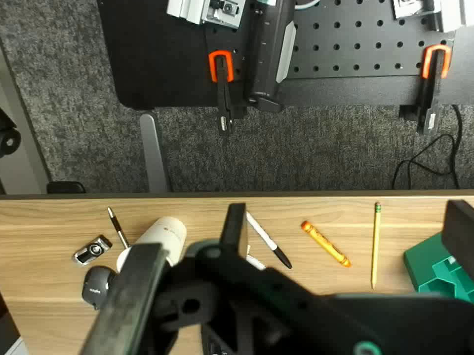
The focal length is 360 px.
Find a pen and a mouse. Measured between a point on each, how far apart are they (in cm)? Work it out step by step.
Pen: at (265, 237), depth ≈ 61.2 cm
Mouse: at (100, 275), depth ≈ 66.4 cm
Gap across the image ≈ 31.3 cm
Depth gap = 66.4 − 61.2 = 5.2 cm
Straight-line distance = √(gap across the image² + depth gap²) = √(31.3² + 5.2²) = 31.7 cm
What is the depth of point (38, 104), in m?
1.351
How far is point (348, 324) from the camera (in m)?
0.077
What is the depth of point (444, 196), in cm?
56.8
